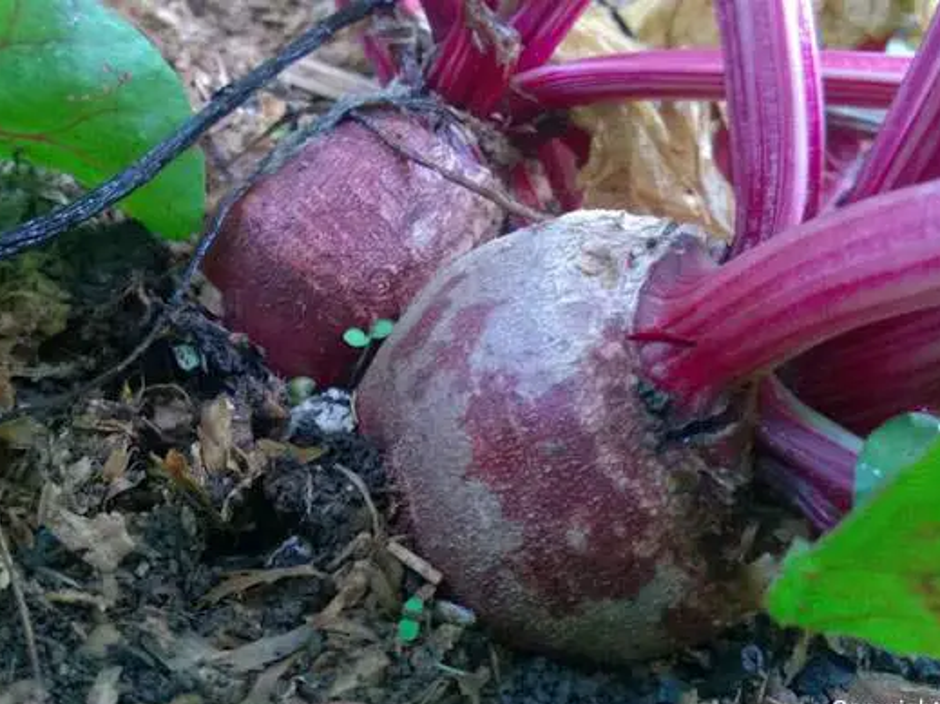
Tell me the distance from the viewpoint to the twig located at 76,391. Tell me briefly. About 32.9 centimetres from the camera.
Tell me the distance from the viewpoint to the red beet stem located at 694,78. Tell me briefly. About 37.5 centimetres from the camera.
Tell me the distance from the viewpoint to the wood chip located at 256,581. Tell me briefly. About 32.0 centimetres from the camera.
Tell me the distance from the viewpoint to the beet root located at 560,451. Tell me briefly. About 30.7 centimetres from the camera.
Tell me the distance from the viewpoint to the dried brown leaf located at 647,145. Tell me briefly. About 42.2 centimetres from the camera.
